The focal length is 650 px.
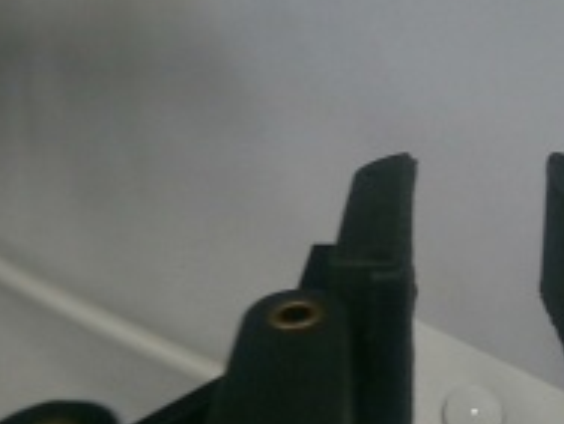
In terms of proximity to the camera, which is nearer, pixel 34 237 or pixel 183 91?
pixel 34 237

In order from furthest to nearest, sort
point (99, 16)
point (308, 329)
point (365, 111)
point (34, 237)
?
point (99, 16), point (365, 111), point (34, 237), point (308, 329)

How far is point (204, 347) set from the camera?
21.0 cm

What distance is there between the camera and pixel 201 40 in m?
0.303

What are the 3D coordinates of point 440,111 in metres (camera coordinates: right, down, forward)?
(0.066, -0.042, 0.265)

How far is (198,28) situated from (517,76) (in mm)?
149

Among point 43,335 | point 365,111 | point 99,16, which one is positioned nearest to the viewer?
point 43,335

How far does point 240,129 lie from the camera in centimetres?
26.7

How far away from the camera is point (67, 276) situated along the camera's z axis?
23.1cm

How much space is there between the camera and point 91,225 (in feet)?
0.797

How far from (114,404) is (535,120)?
0.613ft

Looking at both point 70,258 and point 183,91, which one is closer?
point 70,258

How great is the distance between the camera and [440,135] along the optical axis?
0.842ft

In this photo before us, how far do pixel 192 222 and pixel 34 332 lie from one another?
0.192ft

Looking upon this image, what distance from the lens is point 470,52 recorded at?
288 mm

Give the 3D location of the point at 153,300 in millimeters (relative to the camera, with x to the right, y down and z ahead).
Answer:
(-39, 28, 223)

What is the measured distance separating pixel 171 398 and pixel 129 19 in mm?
188

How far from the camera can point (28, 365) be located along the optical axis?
0.212m

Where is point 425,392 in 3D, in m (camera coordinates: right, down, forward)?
(0.036, 0.045, 0.162)

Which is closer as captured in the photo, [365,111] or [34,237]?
[34,237]

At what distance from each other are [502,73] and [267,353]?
0.246 meters

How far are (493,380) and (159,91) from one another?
0.186 meters

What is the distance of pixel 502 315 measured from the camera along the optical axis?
0.206 meters
